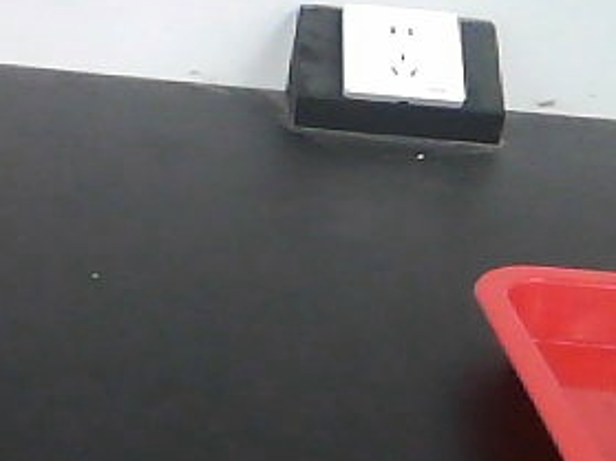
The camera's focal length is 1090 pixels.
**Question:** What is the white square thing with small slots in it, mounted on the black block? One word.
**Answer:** Socket

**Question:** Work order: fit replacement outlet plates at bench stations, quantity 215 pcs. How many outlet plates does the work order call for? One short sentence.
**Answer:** The work order calls for 215 pcs.

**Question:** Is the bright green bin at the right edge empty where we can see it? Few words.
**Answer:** It's red, not green.

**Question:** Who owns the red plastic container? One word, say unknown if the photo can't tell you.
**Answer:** Unknown

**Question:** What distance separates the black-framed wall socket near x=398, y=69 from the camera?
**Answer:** 79.7 centimetres

